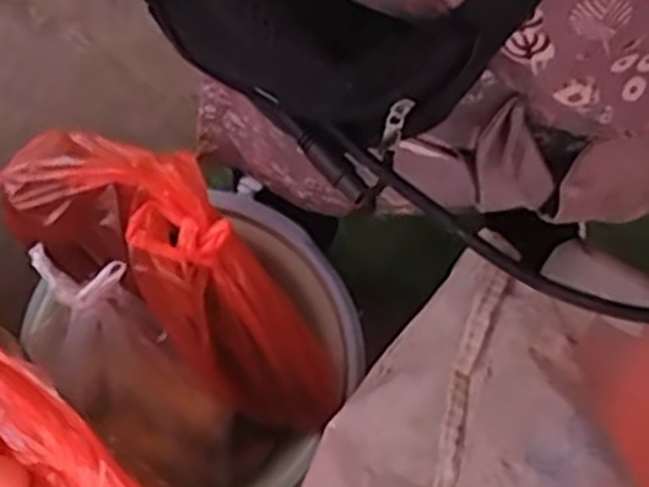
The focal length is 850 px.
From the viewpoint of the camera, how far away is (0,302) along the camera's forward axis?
4.117ft

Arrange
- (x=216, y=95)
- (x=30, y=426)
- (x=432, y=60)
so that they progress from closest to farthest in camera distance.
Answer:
(x=432, y=60)
(x=30, y=426)
(x=216, y=95)

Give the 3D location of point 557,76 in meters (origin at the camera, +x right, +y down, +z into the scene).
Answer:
(0.081, -0.058, 0.311)

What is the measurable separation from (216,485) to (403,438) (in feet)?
1.221

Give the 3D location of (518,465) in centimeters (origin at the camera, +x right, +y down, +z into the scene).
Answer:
(9.5, 11.0, 43.4)

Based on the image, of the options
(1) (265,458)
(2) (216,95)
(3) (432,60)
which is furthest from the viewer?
(1) (265,458)

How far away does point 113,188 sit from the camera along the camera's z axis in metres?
0.727

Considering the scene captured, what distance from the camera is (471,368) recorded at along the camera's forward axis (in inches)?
18.83

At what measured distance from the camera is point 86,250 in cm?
73.9

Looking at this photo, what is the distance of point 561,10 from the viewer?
0.285 metres

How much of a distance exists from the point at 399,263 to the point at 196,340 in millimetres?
512

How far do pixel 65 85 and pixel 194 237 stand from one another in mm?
711

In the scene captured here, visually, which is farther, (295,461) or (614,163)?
(295,461)

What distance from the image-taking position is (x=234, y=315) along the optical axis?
76.5 centimetres

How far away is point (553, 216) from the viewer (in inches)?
16.40

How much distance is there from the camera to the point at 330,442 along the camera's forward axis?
0.516m

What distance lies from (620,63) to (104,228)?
1.695 ft

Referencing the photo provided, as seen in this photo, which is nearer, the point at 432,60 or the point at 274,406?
the point at 432,60

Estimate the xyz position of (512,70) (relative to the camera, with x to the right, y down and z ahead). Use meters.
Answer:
(0.069, -0.064, 0.328)

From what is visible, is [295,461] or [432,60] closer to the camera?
[432,60]

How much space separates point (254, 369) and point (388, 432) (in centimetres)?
28.9

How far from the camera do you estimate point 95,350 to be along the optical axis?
28.84 inches

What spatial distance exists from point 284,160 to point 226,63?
0.319 meters
